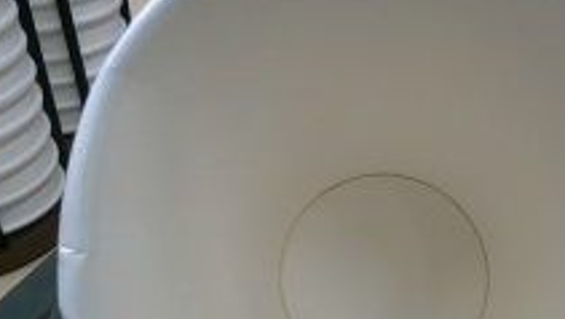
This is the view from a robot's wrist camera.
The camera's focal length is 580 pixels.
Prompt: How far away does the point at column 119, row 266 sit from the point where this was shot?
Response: 0.077 metres

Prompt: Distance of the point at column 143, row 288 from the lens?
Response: 0.080 metres

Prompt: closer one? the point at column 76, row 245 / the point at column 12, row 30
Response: the point at column 76, row 245

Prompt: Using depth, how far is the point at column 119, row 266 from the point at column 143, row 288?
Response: 0.006 metres

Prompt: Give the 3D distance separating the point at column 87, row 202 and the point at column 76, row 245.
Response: 0.006 metres

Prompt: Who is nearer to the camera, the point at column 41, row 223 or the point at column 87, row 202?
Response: the point at column 87, row 202

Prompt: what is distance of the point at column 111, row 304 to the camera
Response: 0.075 metres

